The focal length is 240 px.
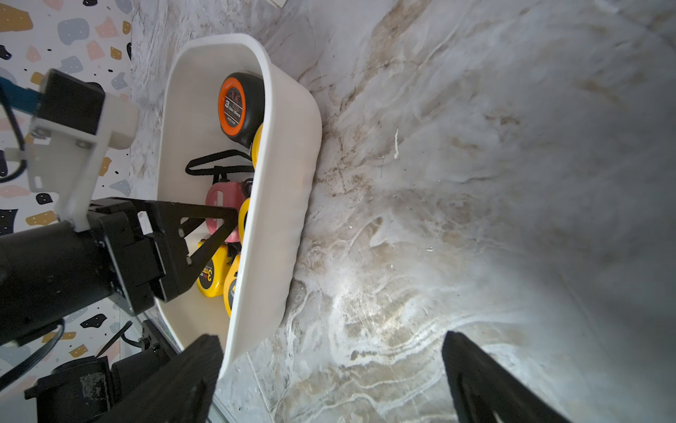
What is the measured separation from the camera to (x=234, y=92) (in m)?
0.201

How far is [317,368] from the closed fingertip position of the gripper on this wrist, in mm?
134

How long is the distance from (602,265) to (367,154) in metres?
0.129

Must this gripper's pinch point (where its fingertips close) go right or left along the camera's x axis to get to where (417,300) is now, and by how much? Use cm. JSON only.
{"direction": "right", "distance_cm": 5.3}

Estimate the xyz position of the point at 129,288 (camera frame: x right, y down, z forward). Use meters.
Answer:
(-0.133, 0.048, 0.155)

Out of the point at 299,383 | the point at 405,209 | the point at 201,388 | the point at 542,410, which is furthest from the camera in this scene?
the point at 299,383

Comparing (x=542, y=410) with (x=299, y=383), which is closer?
(x=542, y=410)

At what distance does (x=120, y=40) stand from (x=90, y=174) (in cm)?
59.8

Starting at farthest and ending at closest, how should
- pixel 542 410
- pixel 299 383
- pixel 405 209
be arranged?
pixel 299 383, pixel 405 209, pixel 542 410

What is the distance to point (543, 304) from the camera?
11.5 centimetres

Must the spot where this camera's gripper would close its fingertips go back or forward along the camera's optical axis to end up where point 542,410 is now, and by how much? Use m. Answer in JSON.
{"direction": "back", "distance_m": 0.036}

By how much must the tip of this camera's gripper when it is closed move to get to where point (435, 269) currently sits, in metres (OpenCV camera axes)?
(0.062, -0.017, 0.050)

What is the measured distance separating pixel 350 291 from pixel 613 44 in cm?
18.1

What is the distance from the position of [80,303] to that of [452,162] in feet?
0.806

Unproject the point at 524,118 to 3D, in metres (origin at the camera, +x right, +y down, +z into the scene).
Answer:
(0.095, -0.042, 0.118)

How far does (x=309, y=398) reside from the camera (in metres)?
0.211

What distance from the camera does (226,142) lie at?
0.268 meters

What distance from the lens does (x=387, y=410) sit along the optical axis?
0.166 m

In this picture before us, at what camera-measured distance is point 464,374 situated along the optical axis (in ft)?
0.277

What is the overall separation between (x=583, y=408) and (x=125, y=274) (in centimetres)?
25.5

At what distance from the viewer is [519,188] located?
12.0 cm

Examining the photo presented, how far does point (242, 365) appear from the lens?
0.273 m

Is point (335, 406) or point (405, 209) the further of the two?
point (335, 406)

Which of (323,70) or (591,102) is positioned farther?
(323,70)

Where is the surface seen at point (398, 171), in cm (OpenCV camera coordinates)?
(4.3, -2.4, 15.7)

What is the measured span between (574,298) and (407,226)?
0.269 feet

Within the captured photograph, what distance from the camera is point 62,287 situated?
141 mm
